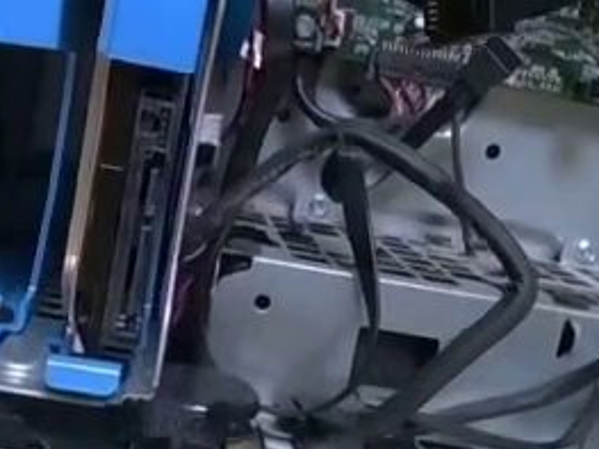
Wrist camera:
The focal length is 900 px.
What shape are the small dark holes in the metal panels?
The small dark holes are round.
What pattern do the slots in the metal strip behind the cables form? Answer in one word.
Grid
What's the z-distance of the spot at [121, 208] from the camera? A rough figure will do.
Approximately 8in.
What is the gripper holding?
No gripper is visible in the photo, so nothing can be seen being held.
